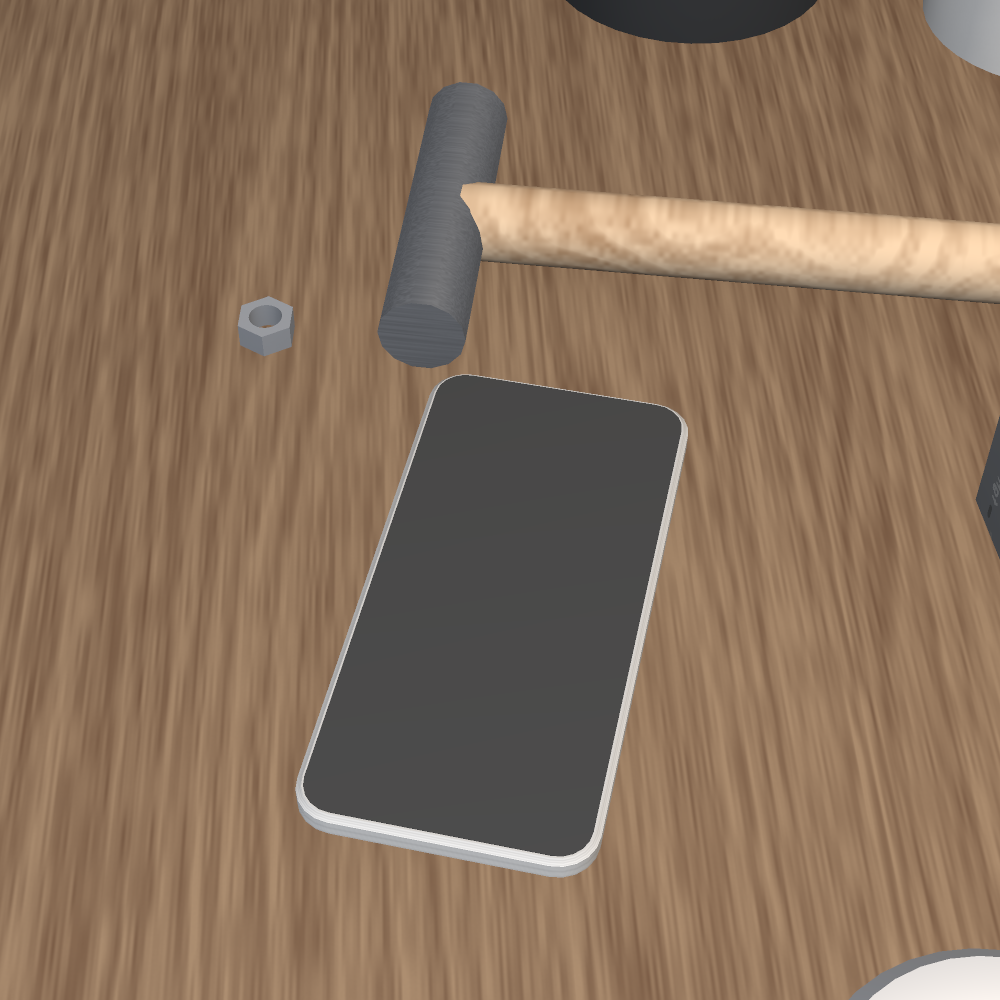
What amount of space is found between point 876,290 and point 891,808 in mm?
187

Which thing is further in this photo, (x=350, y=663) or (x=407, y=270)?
(x=407, y=270)

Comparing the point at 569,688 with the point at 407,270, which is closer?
the point at 569,688

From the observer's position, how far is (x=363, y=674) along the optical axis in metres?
0.50

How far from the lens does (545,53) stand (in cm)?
69.8

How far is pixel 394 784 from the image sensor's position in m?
0.48

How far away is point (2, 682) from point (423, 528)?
0.12m

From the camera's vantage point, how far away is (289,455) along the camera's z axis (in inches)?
22.22

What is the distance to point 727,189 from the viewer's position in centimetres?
64.7

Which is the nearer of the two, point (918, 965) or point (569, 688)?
point (918, 965)

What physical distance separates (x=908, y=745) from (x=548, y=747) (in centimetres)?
9.4

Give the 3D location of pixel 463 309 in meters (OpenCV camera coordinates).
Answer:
(-0.011, -0.058, 0.578)

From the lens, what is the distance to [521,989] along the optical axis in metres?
0.45

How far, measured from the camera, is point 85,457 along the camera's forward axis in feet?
1.85

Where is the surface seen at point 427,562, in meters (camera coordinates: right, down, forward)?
(-0.020, 0.017, 0.527)

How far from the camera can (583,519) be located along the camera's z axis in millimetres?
537

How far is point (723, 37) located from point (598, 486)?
0.23 m
